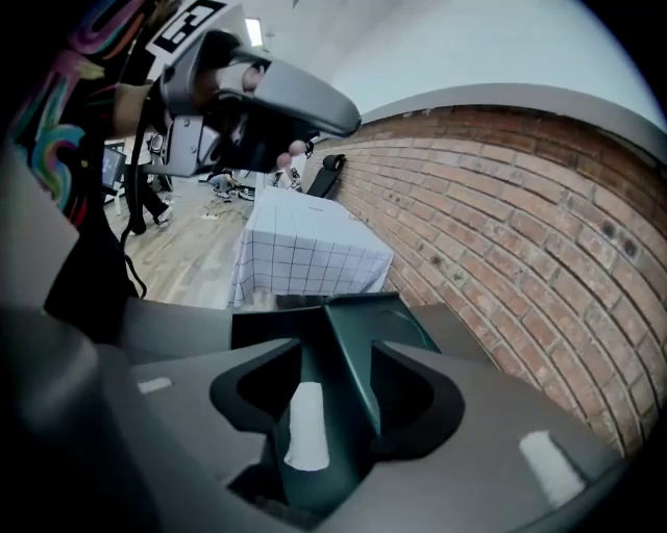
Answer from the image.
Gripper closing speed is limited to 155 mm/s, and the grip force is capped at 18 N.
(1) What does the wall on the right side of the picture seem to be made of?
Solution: It seems to be made of bricks.
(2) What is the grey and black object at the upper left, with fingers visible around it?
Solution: A hand-held gripper device
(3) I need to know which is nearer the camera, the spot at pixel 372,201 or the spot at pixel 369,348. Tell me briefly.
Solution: The spot at pixel 369,348, I think.
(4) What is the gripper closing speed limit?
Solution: 155 mm/s
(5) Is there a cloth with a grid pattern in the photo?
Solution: Yes, there is.
